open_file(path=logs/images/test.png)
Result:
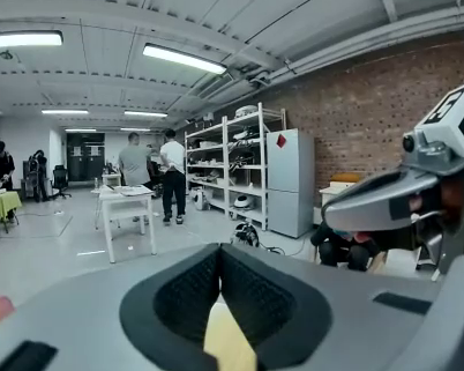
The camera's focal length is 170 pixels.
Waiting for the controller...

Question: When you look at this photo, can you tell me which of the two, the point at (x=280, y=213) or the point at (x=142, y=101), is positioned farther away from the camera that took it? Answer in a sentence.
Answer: That would be the point at (x=142, y=101).

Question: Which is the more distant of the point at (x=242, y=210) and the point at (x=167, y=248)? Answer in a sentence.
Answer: I think the point at (x=242, y=210).

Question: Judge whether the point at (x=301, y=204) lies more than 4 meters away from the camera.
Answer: no

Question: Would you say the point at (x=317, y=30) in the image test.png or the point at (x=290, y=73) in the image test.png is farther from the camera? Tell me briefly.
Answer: the point at (x=290, y=73) in the image test.png

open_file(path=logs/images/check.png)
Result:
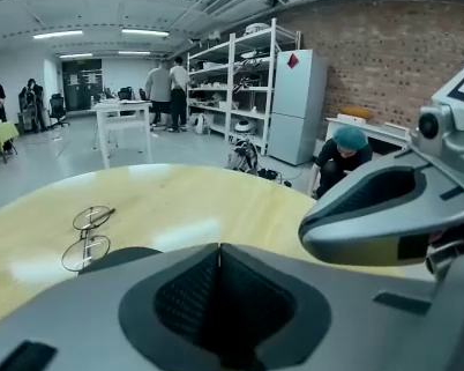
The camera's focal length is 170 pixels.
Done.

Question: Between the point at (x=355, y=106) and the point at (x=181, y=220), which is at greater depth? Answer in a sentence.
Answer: I think the point at (x=355, y=106).

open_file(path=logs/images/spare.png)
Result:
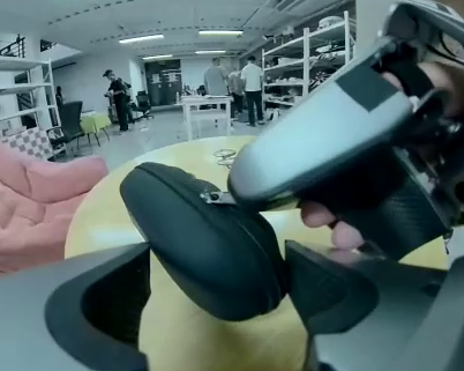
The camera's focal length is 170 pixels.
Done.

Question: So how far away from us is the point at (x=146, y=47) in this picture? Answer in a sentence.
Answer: It's 4.14 meters away.

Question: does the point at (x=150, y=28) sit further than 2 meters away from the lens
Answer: yes

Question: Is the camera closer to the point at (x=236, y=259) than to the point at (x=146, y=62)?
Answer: yes

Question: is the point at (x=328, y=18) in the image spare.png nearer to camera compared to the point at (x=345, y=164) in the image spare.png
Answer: no

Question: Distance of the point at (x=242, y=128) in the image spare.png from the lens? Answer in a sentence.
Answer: I'd say 3.83 meters.

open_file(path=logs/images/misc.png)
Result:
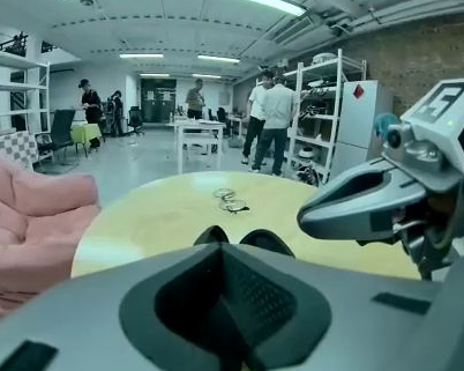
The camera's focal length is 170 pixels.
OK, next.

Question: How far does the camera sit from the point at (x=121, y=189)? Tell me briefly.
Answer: Somewhere near 1.95 meters.

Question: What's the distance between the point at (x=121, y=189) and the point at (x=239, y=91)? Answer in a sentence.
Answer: It's about 4.79 meters.

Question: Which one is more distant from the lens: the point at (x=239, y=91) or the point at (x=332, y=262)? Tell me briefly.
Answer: The point at (x=239, y=91), I'd say.

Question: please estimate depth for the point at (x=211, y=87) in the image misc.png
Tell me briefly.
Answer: Close to 5.14 meters.

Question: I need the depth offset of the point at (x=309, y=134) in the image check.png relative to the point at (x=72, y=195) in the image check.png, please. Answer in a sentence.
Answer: The gap is 2.08 meters.

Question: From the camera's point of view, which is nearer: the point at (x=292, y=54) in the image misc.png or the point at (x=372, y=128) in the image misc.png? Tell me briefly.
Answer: Looks like the point at (x=372, y=128) in the image misc.png.

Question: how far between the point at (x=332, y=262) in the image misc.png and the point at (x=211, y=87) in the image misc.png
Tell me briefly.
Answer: Straight line: 5.99 meters.

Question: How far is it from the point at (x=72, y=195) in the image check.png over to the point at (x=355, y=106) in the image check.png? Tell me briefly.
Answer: ~2.82 meters

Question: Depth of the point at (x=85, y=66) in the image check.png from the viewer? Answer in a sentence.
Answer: The point at (x=85, y=66) in the image check.png sits about 3.55 meters away.

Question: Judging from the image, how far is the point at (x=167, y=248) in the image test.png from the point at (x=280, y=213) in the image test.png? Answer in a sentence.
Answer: They're about 1.68 meters apart.

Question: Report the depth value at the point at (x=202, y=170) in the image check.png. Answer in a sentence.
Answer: The point at (x=202, y=170) in the image check.png sits about 0.39 meters away.

